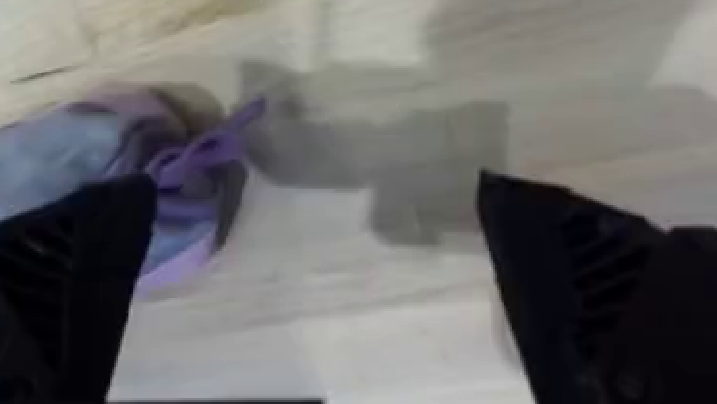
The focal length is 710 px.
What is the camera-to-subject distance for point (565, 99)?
26.6 cm

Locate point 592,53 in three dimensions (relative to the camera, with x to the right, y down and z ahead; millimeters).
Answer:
(84, -54, 258)

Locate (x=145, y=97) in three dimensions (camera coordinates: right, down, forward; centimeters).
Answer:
(-9.0, -4.4, 29.2)

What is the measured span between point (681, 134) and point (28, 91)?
0.271 m

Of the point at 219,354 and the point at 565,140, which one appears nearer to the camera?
the point at 565,140

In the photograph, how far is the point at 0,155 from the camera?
0.904ft

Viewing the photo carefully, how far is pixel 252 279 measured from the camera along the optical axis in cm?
31.8

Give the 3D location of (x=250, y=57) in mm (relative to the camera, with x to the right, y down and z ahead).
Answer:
(-44, -59, 283)

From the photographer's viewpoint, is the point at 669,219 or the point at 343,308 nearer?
the point at 669,219

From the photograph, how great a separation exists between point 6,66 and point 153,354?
0.152 meters

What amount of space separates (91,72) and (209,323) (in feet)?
0.414

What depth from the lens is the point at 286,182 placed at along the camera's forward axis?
11.77 inches

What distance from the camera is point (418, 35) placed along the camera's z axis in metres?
0.267

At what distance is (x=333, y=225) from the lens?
0.301 m

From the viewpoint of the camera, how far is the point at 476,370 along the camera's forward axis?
12.25 inches

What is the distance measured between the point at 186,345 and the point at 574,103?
205 millimetres

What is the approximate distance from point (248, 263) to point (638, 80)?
175 mm

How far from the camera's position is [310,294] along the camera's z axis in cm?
31.5

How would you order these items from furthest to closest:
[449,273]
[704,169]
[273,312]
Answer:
[273,312], [449,273], [704,169]

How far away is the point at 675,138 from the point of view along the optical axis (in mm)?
264

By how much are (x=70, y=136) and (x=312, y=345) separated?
0.139 m

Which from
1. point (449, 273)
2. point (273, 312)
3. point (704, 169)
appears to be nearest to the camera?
point (704, 169)

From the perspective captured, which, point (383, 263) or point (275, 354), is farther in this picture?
point (275, 354)
